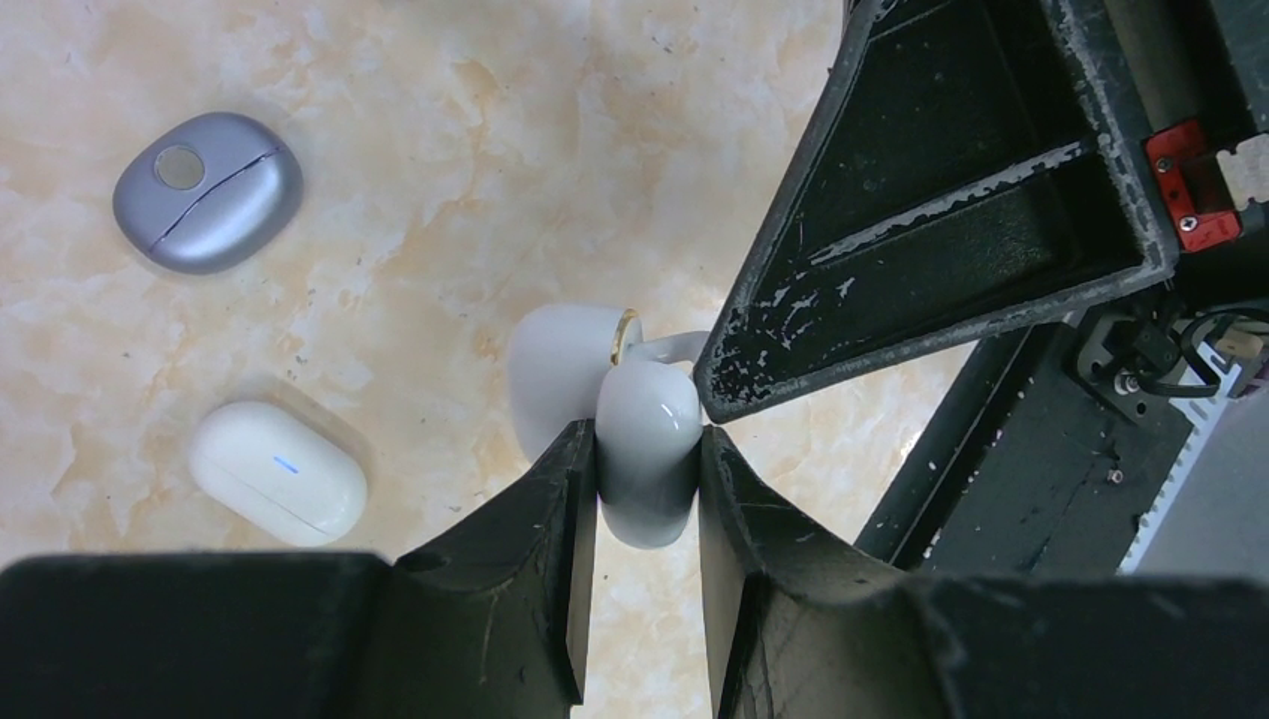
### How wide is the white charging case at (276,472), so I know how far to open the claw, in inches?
1.5 inches

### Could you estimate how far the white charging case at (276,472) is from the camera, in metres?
0.240 metres

